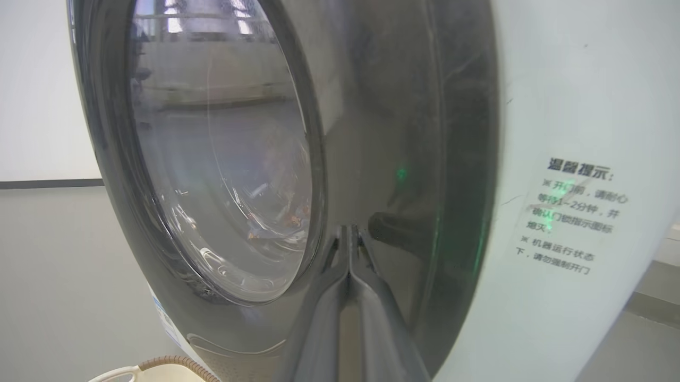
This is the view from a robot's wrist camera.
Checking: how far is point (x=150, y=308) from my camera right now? 63.3 cm
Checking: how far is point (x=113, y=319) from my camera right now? 59.6 cm
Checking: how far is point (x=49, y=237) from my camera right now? 89.0 cm
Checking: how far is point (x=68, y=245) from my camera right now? 85.1 cm
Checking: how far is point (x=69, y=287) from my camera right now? 67.7 cm
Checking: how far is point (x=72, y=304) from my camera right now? 62.6 cm
